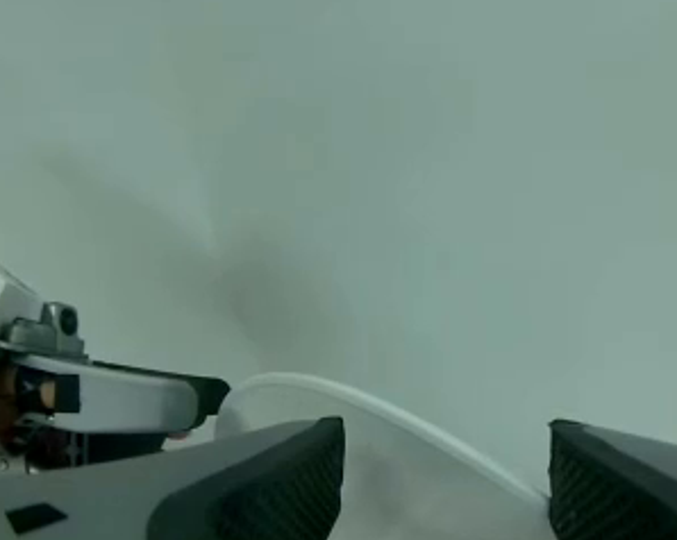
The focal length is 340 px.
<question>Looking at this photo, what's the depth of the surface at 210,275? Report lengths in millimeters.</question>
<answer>870 mm</answer>
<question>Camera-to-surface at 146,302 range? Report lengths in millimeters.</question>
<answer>774 mm</answer>
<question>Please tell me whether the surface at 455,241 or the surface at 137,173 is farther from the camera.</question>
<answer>the surface at 137,173</answer>
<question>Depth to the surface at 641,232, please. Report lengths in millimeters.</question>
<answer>261 mm</answer>
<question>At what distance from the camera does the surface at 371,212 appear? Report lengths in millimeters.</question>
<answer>504 mm</answer>
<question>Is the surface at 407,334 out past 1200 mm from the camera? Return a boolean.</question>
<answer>false</answer>
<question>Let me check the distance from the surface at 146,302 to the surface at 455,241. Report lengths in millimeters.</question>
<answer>691 mm</answer>
